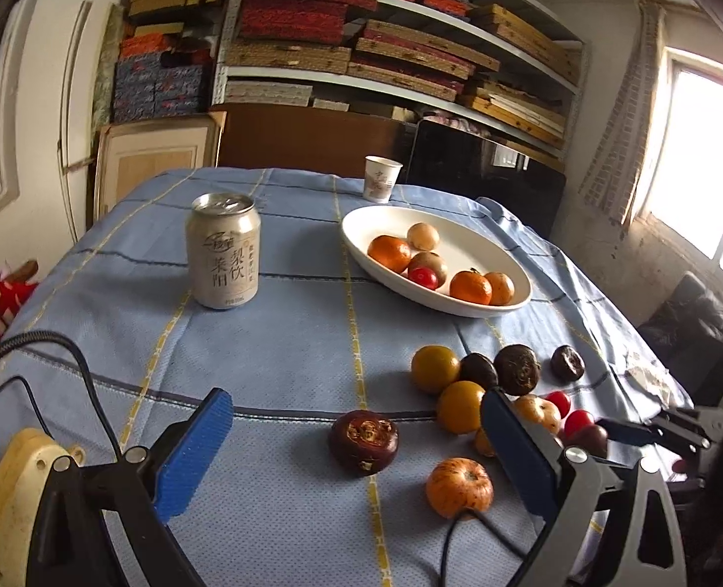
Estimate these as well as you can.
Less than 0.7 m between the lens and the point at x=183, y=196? yes
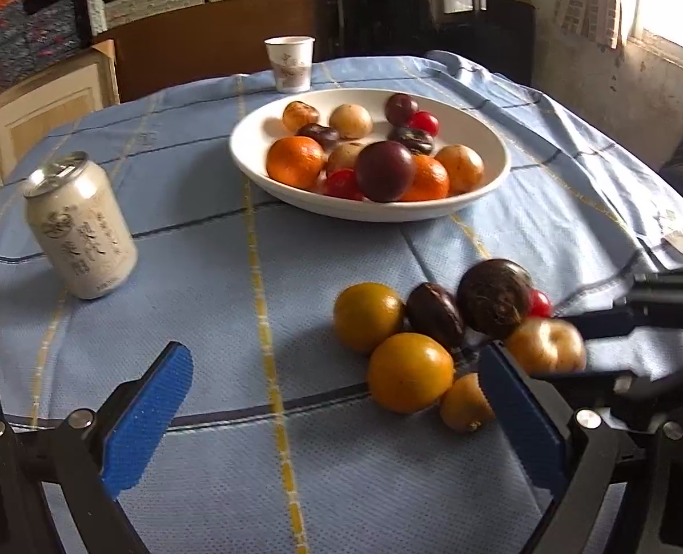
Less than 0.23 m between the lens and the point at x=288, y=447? yes
